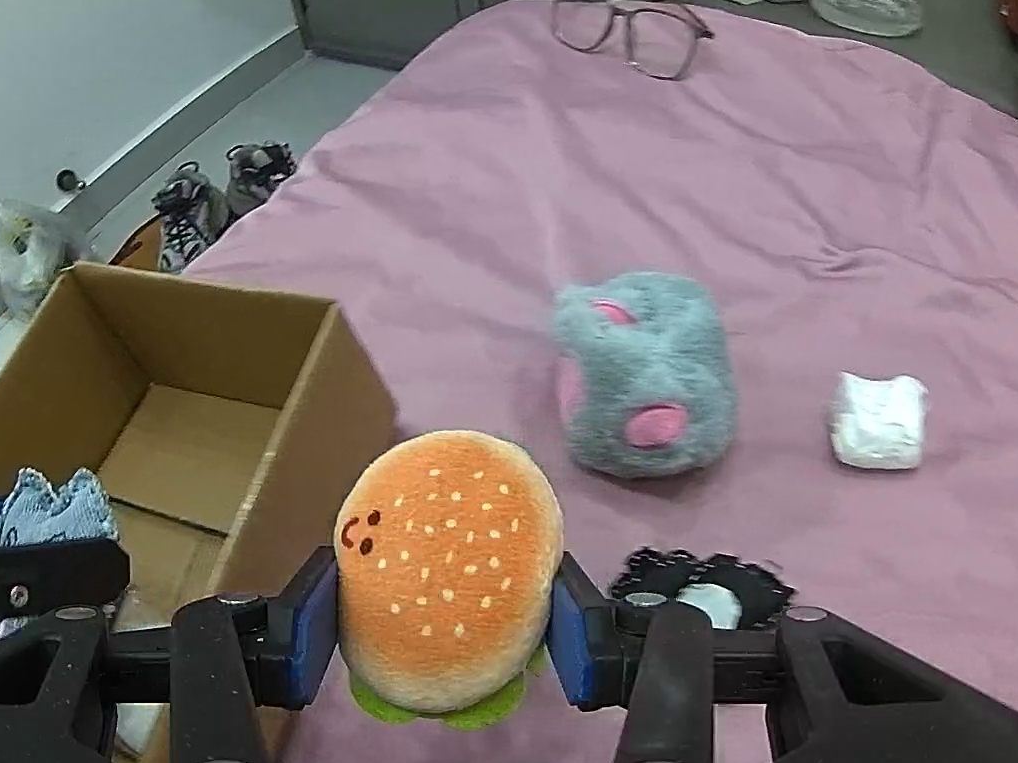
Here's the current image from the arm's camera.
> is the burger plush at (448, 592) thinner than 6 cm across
Yes.
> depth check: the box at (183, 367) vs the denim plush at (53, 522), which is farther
box
